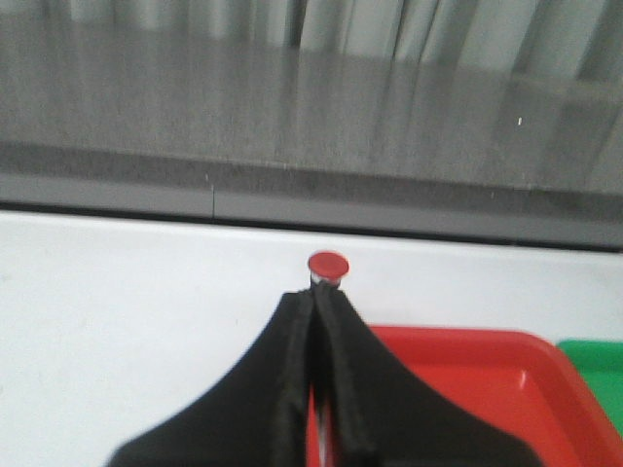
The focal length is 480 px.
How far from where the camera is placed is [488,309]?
20.58 inches

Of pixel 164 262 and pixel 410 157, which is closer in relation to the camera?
pixel 164 262

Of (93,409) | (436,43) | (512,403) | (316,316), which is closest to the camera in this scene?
(316,316)

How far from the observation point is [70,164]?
54.1 cm

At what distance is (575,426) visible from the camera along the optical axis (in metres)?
0.386

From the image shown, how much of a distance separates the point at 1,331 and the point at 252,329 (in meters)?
0.218

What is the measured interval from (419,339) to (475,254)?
219mm

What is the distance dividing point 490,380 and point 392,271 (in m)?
0.163

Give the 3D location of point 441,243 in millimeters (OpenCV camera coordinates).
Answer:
(168, 42, 623)

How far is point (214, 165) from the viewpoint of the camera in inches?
21.56

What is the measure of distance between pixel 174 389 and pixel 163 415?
0.98 inches

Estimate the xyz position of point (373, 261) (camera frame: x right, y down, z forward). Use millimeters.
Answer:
(73, 59, 574)

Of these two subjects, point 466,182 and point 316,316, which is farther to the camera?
point 466,182

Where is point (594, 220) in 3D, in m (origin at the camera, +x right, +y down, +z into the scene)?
(0.368, 0.011, 0.629)

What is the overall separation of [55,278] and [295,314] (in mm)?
458

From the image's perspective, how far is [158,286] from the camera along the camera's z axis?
49.2cm

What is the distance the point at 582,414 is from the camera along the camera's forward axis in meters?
0.385

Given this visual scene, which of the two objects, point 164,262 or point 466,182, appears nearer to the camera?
point 164,262

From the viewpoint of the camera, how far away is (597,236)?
2.124 ft

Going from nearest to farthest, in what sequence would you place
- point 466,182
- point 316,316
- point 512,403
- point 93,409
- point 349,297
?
1. point 316,316
2. point 93,409
3. point 512,403
4. point 349,297
5. point 466,182

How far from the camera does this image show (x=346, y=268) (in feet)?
1.432

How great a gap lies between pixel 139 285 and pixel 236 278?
0.098 metres

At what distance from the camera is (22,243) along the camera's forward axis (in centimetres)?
52.2
